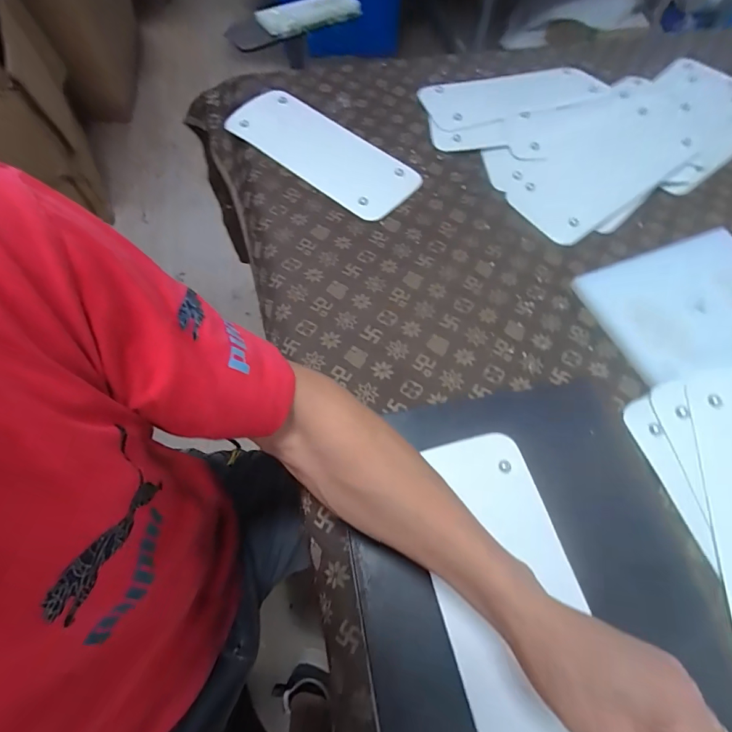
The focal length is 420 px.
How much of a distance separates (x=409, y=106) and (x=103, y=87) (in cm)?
124.4

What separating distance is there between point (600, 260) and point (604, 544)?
347 millimetres

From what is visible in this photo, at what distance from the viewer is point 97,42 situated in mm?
1263

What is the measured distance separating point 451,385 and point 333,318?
0.154 meters

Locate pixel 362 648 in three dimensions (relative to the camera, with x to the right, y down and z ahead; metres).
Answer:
(-0.003, 0.229, 0.342)

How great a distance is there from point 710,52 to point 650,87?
0.195m

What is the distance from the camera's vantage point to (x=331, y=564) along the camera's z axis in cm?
37.2

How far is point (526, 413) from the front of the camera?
43.3cm

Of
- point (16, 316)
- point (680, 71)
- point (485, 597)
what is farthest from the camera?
point (680, 71)

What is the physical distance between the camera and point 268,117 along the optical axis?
62.5 cm

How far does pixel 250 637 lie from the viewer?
1.536 ft

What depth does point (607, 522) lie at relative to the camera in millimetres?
387

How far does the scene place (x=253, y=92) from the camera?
0.656 meters

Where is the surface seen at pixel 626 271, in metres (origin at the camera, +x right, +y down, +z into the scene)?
(0.313, -0.114, 0.507)

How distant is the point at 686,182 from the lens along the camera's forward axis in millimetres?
609

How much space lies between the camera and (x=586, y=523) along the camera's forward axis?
1.278 ft

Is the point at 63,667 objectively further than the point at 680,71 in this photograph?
No

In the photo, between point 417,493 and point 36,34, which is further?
point 36,34

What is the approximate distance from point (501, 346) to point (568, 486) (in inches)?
6.43

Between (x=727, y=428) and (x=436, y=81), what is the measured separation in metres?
0.625

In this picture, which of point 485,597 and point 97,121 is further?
point 97,121

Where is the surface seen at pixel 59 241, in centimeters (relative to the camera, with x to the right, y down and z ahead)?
(-13.9, -5.7, 19.2)

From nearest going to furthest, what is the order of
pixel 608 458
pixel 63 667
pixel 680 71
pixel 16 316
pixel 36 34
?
pixel 16 316, pixel 63 667, pixel 608 458, pixel 680 71, pixel 36 34
